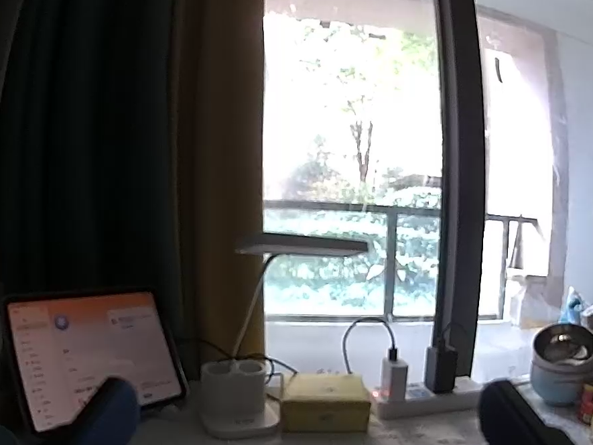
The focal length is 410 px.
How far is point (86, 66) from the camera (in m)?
0.522
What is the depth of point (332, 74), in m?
0.756
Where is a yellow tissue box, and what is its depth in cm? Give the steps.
Pixel: (316, 401)
Edge pixels: (281, 402), (370, 402)
Size in the image = 370 - 281 = 89 px
Actual size: about 11.8 cm
Distance = focal length * actual size / size in the image = 410 * 11.8 / 89 = 54.4 cm
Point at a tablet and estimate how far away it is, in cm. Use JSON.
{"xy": [67, 341], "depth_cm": 45.6}
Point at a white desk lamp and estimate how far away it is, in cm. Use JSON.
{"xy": [234, 407], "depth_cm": 53.4}
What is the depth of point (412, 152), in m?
0.795
